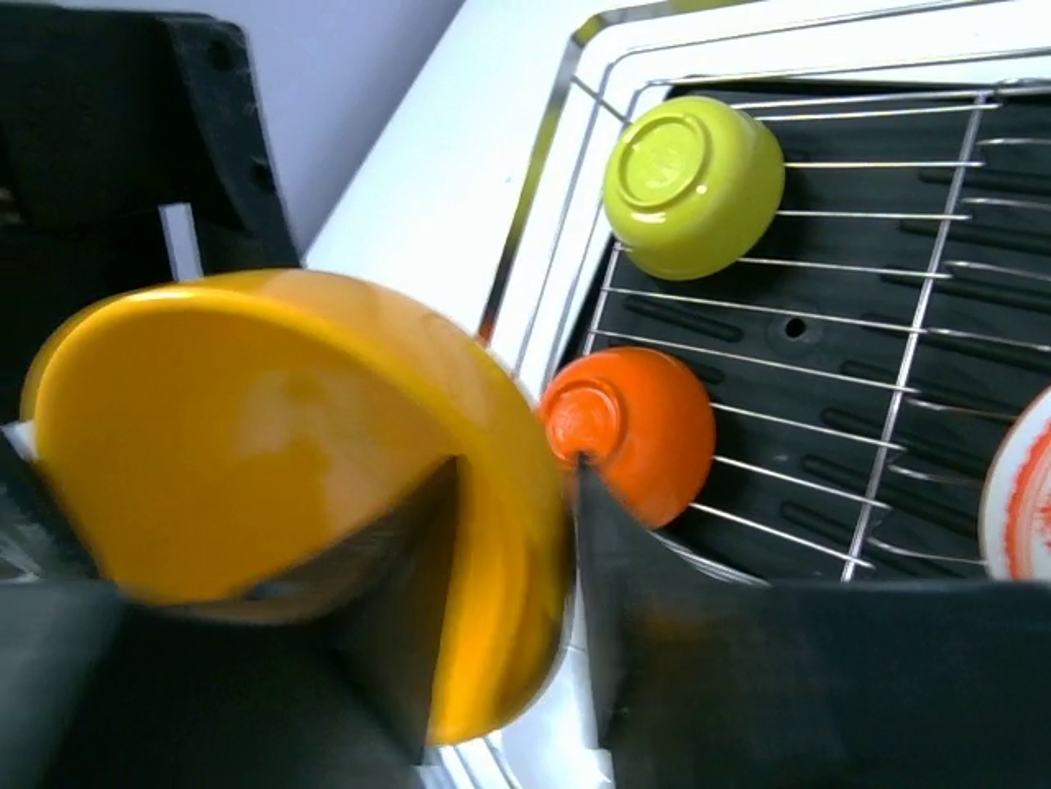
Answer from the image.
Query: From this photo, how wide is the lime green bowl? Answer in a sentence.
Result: I'd say 10.3 centimeters.
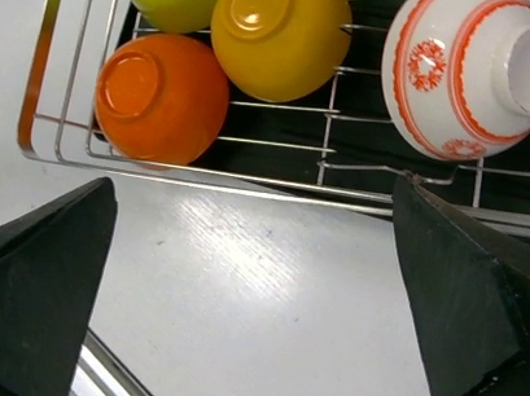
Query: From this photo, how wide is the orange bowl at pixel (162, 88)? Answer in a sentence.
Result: I'd say 10.4 centimeters.
